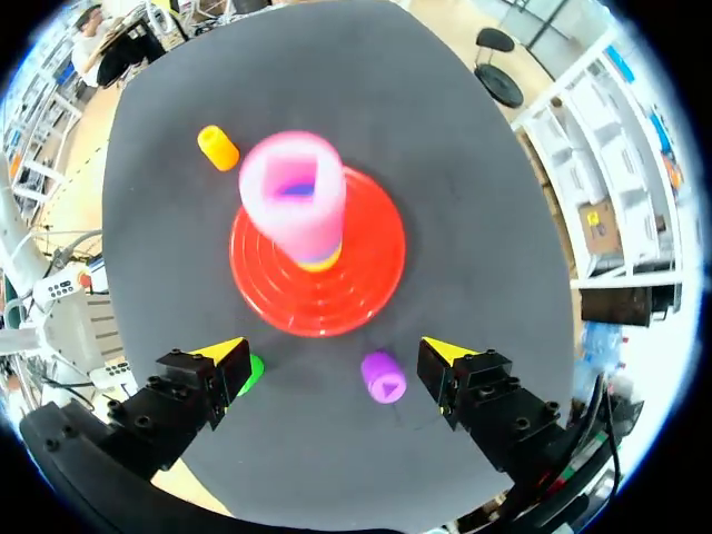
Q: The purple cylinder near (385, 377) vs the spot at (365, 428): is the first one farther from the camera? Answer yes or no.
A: No
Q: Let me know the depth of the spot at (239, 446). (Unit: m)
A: It's about 0.204 m away.
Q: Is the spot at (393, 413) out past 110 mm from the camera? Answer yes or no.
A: Yes
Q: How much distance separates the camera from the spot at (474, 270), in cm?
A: Roughly 23.4 cm from the viewpoint.
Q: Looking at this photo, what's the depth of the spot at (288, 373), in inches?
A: About 8.6 in.
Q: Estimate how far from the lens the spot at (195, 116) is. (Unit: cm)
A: I'd say 24.5 cm.
